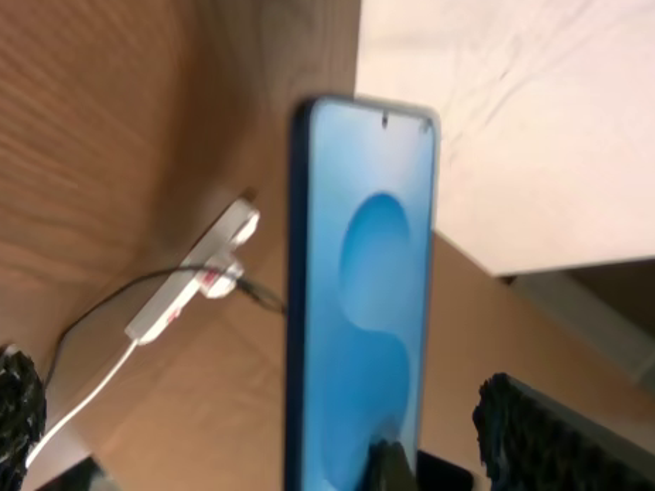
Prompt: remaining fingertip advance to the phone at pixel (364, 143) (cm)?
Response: Approximately 5.7 cm.

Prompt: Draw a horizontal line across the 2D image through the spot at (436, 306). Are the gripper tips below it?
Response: Yes.

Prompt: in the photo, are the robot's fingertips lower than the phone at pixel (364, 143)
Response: Yes.

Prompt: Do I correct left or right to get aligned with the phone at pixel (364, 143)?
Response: The answer is right.

